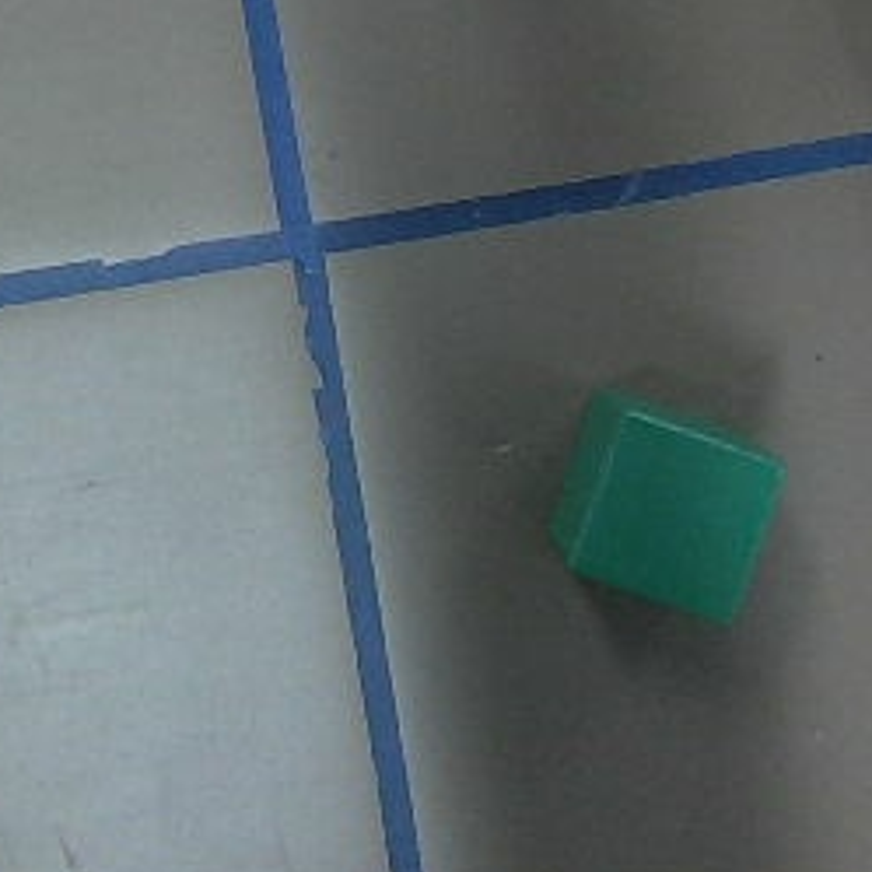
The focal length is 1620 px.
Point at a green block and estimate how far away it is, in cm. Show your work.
Location: (670, 499)
Opposite edges: (571, 474), (764, 539)
Span in pixels = sqrt((764 - 571)^2 + (539 - 474)^2) = 204 px
Physical span: about 5.6 cm
Depth = focal length * physical span / span in pixels = 1620 * 5.6 / 204 = 44.5 cm
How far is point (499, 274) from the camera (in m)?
0.506
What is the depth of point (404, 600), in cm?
51.0
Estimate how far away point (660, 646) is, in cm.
50.9
